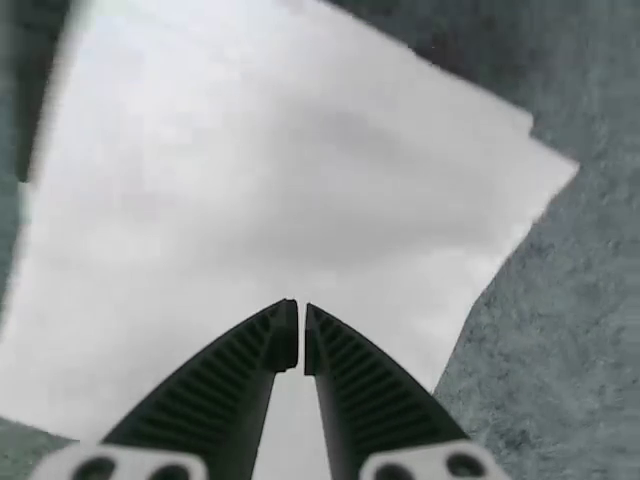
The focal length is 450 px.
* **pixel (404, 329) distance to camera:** 208 millimeters
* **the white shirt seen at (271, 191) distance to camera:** 186 millimeters
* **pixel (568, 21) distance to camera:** 176 millimeters
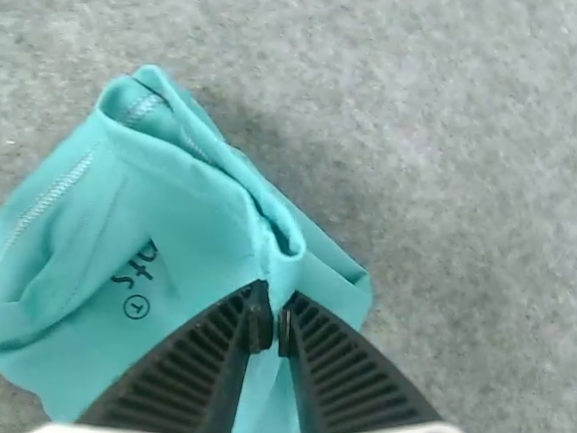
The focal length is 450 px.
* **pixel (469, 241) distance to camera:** 246 millimeters
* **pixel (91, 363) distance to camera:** 193 millimeters
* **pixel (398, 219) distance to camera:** 242 millimeters
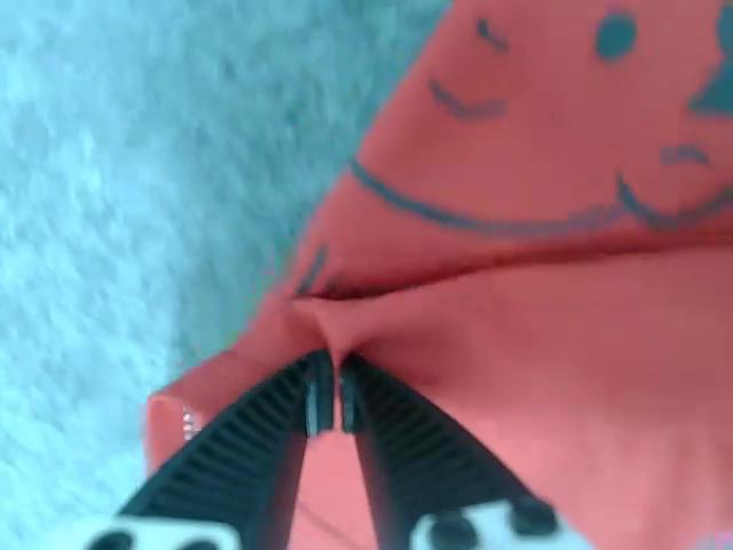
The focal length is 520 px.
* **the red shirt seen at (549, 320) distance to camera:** 129 millimeters
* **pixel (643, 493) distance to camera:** 140 millimeters
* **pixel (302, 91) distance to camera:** 124 millimeters
